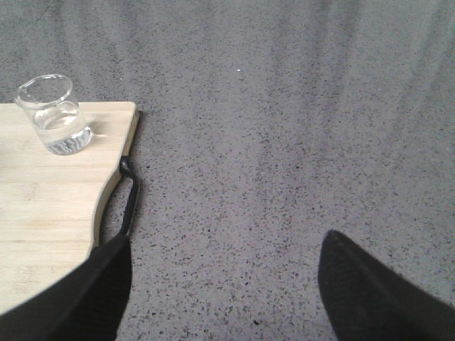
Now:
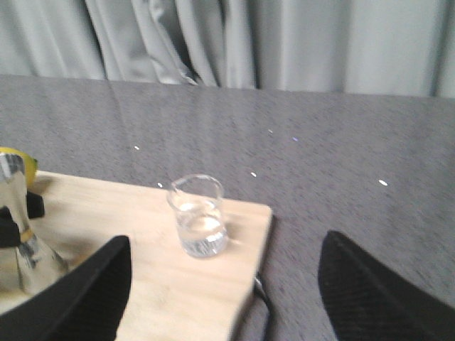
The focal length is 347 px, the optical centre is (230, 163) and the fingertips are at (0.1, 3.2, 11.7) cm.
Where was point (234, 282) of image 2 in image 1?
[100, 166]
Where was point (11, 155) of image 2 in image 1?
out of view
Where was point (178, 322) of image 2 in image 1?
[47, 206]
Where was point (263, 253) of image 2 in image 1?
[128, 140]
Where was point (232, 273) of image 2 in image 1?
[98, 160]
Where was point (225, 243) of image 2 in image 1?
[90, 138]
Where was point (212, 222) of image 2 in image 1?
[72, 119]
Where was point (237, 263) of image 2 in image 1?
[103, 151]
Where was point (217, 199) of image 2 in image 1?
[69, 94]
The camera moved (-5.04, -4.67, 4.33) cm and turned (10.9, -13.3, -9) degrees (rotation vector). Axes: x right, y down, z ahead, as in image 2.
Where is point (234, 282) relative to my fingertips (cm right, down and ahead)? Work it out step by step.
In image 1: (100, 166)
Lens distortion: small
With the camera's turn undone = (100, 166) rotated by (-10.9, 13.3, 9) degrees = (181, 217)
Disparity in y = 217 - 282 = -65 px
Pixels from centre = 217 - 163 = 54 px
Depth = (focal length * move down - pixels from centre * move ahead) / disparity = (347 * (-4.67) - 54 * 4.33) / (-65) = (-1620.49 - 233.82) / (-65) = -1854.31 / (-65) = 28.5 cm
Right of the camera = (x - centre x) * depth / focal length = (234 - 230) * 28.5 / 347 = 0.3 cm
Down from the camera = (y - centre y) * depth / focal length = (282 - 163) * 28.5 / 347 = 9.8 cm
Offset = (right, down, depth) - fingertips = (0.3, 9.8, 28.5) - (0.1, 3.2, 11.7) = (0.2, 6.6, 16.8) cm
Between the fingers? no
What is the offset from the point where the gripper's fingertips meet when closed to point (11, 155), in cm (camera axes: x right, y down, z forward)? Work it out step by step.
In image 1: out of view, so can't triangulate
Depth by eye ≈ 25.9 cm
Right of the camera = (x - centre x) * depth / focal length = (11 - 230) * 25.9 / 347 = -16.3 cm
Down from the camera = (y - centre y) * depth / focal length = (155 - 163) * 25.9 / 347 = -0.6 cm
Offset = (right, down, depth) - fingertips = (-16.3, -0.6, 25.9) - (0.1, 3.2, 11.7) = (-16.4, -3.8, 14.2) cm
Between the fingers? no
